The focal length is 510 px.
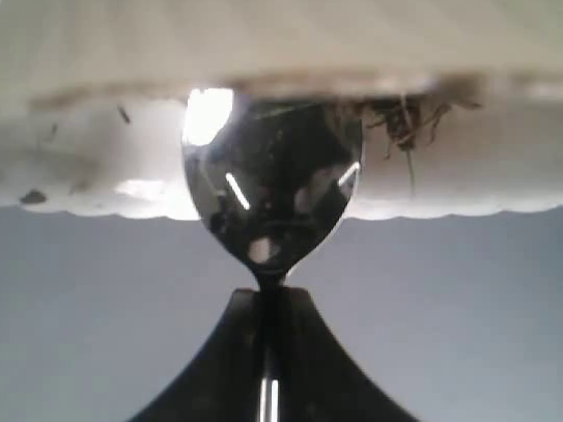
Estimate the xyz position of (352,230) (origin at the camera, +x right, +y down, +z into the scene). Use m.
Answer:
(0.087, 0.024, 0.634)

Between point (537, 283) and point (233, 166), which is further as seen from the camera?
point (537, 283)

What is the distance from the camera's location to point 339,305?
2.053ft

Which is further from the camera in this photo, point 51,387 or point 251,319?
point 51,387

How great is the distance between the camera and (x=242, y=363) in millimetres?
84

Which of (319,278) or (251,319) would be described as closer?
(251,319)

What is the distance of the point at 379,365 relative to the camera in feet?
2.007

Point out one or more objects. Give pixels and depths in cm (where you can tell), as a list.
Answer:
- spoon [270, 194]: 10.9 cm
- white pot [253, 23]

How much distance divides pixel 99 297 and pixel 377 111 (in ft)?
1.867

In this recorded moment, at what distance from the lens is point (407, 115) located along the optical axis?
5.03 inches

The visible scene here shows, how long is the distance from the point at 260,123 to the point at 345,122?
1.8 cm

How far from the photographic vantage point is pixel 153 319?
634 millimetres

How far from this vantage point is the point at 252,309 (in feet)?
0.341

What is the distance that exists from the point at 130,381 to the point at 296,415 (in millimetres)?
613

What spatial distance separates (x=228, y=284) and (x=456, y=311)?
0.275 meters

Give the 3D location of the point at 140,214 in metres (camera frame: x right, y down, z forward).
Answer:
(-0.037, 0.001, 0.135)

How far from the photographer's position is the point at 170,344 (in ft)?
2.086

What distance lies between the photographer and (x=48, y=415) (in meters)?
0.615
